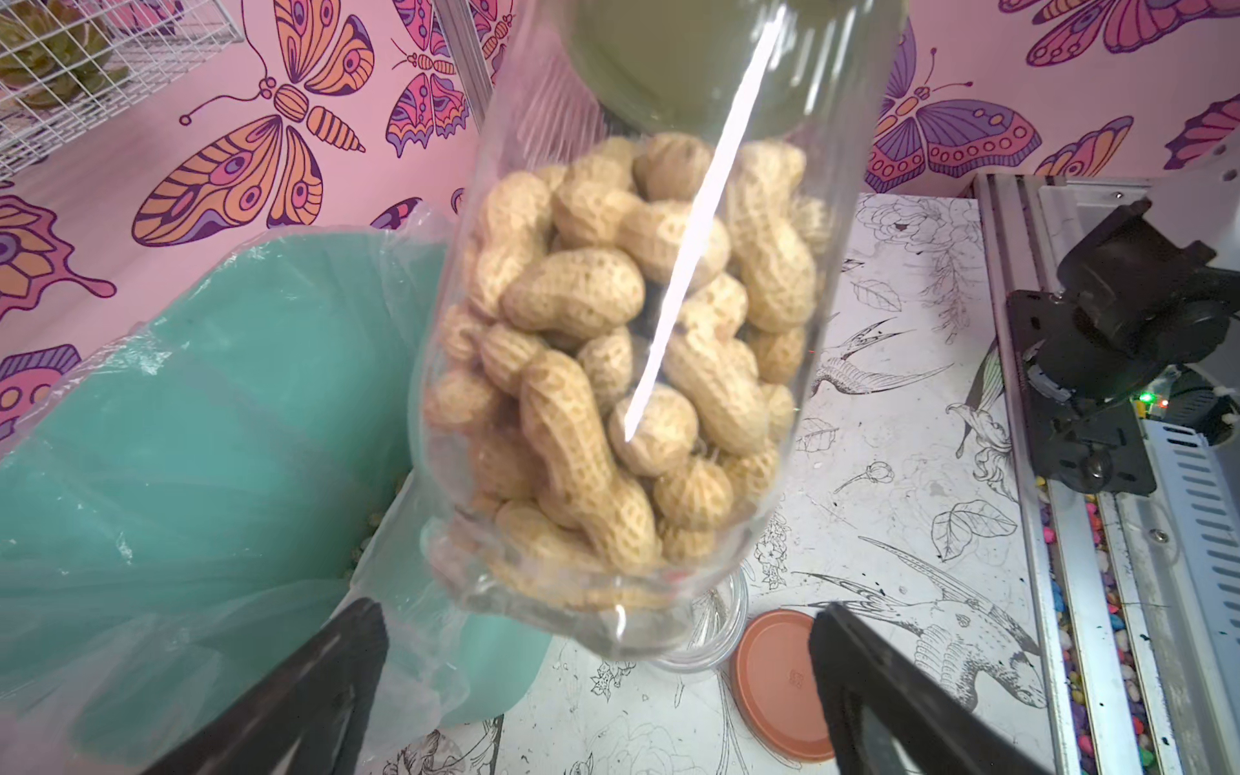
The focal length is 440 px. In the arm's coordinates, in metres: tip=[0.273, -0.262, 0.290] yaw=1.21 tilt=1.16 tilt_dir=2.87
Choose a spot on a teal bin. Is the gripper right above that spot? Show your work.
Teal bin: pixel (200, 472)
Where the gripper would land: (673, 714)
Offset right in the image ≈ -0.255 m
Offset up in the image ≈ 0.100 m
Image right, in the arm's axes = (cos(yaw), sin(yaw)) = (cos(1.21), sin(1.21)) = (0.353, 0.936)
Image up, in the arm's axes = (-sin(yaw), cos(yaw)) = (-0.936, 0.353)
Move = offset right × image right + offset up × image up = -0.255 × (0.353, 0.936) + 0.100 × (-0.936, 0.353) = (-0.184, -0.203) m
Goal = tip + move = (0.273, -0.262) + (-0.184, -0.203) = (0.089, -0.465) m
Length of the move = √((-0.184)² + (-0.203)²) = 0.274 m
Lined up (within 0.02 m)? 0.274 ≥ 0.02, so no
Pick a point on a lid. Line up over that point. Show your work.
Lid: pixel (772, 671)
Where the gripper would land: (673, 714)
Offset right in the image ≈ 0.071 m
Offset up in the image ≈ 0.021 m
Image right, in the arm's axes = (cos(yaw), sin(yaw)) = (cos(1.21), sin(1.21)) = (0.353, 0.936)
Image up, in the arm's axes = (-sin(yaw), cos(yaw)) = (-0.936, 0.353)
Move = offset right × image right + offset up × image up = 0.071 × (0.353, 0.936) + 0.021 × (-0.936, 0.353) = (0.005, 0.074) m
Goal = tip + move = (0.273, -0.262) + (0.005, 0.074) = (0.278, -0.188) m
Length of the move = √(0.005² + 0.074²) = 0.074 m
Lined up to begin with (within 0.02 m)? 0.074 ≥ 0.02, so no
